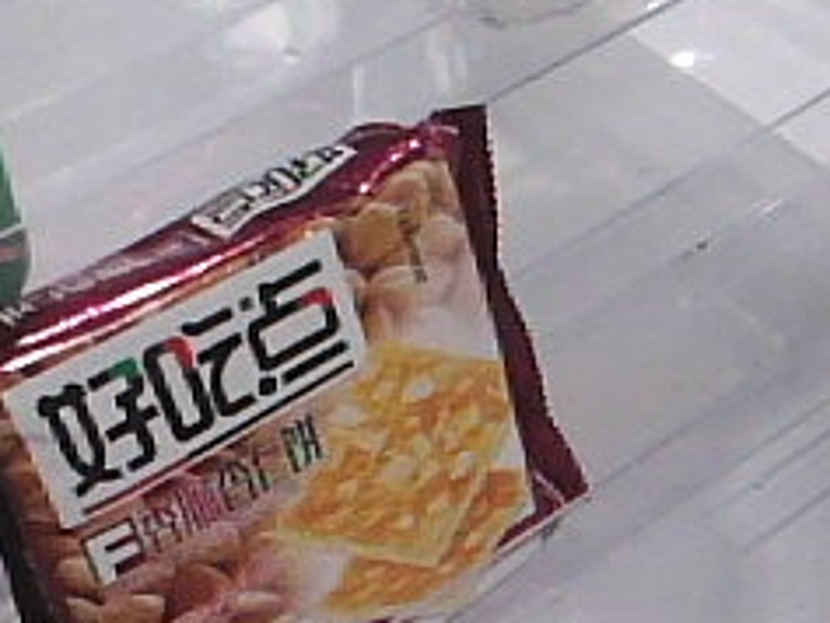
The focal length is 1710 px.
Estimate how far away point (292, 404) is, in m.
0.385
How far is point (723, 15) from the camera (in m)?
0.635
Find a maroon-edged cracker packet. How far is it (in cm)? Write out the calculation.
Position in the image: (260, 439)
Edge pixels: (12, 577), (516, 310)
Apparent span = √((516 - 12)² + (577 - 310)²) = 570 px
Real span ≈ 13.4 cm
Depth = focal length · real span / apparent span = 1710 · 13.4 / 570 = 40.2 cm
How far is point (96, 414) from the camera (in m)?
0.357
